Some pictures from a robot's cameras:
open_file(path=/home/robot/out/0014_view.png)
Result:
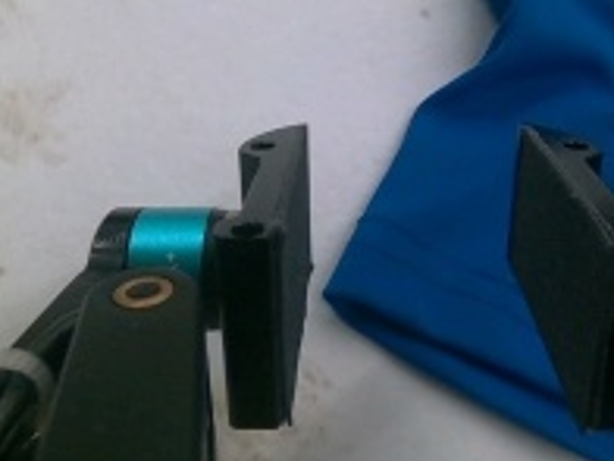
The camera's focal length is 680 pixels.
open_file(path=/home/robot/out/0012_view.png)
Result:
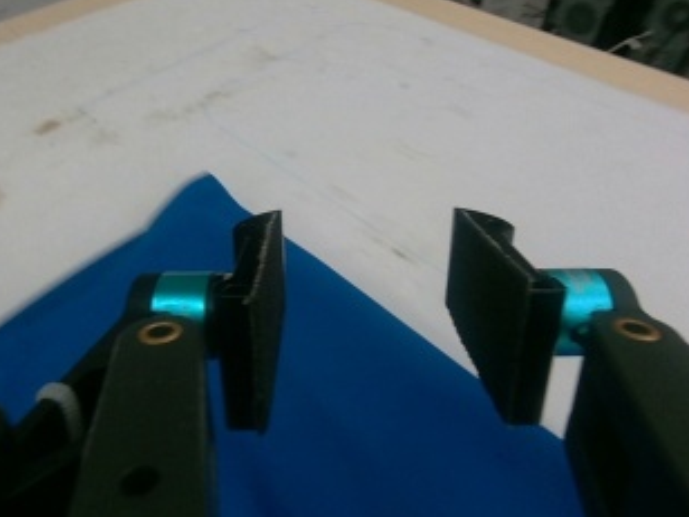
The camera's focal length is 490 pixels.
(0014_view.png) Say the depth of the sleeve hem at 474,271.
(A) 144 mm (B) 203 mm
A
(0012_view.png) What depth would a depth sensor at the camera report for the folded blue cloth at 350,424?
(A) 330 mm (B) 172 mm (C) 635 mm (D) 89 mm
B
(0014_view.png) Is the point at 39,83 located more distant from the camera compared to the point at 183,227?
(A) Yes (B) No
A
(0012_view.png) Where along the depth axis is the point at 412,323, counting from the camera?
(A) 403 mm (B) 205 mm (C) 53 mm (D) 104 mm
B
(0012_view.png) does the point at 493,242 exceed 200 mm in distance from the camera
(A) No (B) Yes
A
